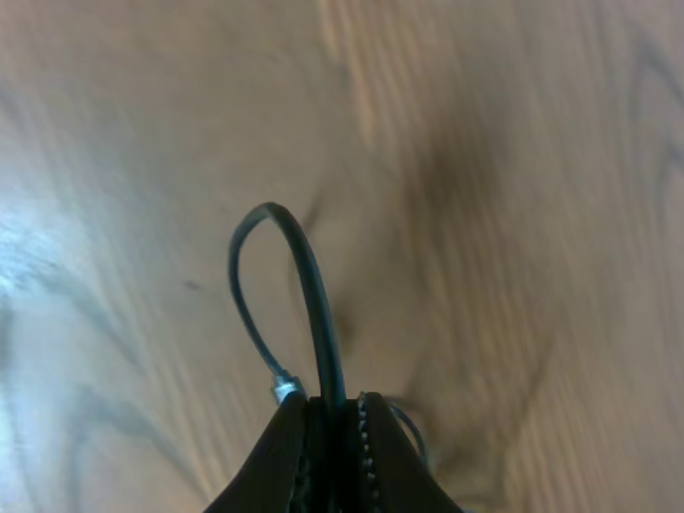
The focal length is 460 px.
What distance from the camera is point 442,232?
0.321 metres

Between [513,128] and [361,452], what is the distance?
31.3 cm

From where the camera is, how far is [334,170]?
0.297m

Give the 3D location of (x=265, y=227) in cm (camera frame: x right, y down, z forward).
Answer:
(-4.7, -1.8, 28.5)

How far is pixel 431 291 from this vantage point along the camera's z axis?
32.1cm

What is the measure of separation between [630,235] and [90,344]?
39.7 centimetres

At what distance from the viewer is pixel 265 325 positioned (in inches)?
11.32

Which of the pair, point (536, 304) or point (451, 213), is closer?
point (451, 213)

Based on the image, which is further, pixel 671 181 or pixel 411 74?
pixel 671 181

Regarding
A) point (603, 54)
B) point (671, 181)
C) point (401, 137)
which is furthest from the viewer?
point (671, 181)

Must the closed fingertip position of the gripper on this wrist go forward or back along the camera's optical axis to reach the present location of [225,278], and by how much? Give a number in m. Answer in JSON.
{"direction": "forward", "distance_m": 0.184}

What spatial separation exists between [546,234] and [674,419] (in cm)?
21.0

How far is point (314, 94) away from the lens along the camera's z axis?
29.1cm

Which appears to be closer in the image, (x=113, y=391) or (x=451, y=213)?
(x=113, y=391)

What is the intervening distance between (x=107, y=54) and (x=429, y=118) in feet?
0.658

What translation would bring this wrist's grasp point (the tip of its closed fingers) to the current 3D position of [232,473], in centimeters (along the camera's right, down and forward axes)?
(-6.6, 10.1, 19.0)

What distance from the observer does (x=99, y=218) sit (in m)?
0.258

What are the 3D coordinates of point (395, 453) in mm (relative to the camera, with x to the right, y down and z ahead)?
(8, 29, 68)

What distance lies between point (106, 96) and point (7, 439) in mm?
197

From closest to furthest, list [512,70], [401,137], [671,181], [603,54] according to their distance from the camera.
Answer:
[401,137]
[512,70]
[603,54]
[671,181]

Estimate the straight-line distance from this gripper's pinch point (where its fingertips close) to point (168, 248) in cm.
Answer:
20.4

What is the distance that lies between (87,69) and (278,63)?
0.107 metres

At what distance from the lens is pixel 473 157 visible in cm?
32.7

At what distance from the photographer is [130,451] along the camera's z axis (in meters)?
0.267

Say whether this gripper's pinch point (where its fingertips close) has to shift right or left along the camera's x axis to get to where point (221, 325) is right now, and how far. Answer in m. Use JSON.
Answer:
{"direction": "left", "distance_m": 0.071}

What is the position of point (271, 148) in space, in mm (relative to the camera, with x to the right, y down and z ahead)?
(-43, -66, 284)

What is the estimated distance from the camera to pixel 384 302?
0.311m
